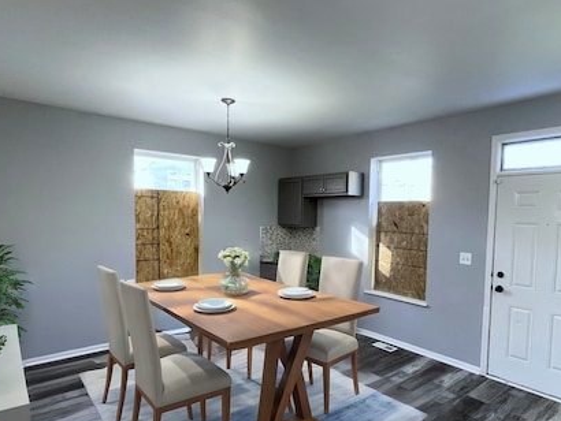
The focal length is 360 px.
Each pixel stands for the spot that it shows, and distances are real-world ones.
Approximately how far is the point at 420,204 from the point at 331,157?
1.49 m

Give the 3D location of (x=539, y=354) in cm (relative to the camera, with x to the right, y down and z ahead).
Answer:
(225, 125, 288)

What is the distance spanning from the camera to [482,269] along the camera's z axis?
3304 millimetres

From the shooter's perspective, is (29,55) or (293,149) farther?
(293,149)

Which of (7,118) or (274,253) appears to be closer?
(7,118)

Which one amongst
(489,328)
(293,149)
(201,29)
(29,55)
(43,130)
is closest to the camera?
(201,29)

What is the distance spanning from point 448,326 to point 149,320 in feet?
9.63

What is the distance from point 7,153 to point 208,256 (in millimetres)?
2248

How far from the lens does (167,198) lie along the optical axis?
4.62 metres

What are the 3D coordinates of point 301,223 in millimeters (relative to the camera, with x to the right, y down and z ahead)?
(317, 201, 5063)

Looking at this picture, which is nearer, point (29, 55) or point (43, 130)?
point (29, 55)

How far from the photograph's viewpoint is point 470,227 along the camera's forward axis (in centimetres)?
343

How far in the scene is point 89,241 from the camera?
4.03 m

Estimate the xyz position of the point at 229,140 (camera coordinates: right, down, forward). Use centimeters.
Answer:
(-63, -88, 484)

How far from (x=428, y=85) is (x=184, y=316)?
2472 millimetres

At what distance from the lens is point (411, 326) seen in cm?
391

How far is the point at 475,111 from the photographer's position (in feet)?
11.2

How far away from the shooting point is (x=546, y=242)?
2874 millimetres

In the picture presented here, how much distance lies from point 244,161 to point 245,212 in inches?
76.2

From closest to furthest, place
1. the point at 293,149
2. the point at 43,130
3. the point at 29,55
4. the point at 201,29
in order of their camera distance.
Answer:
1. the point at 201,29
2. the point at 29,55
3. the point at 43,130
4. the point at 293,149

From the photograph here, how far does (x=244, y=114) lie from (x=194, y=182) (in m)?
1.36

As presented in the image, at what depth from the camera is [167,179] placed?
463cm

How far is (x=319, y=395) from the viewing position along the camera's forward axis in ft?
9.64
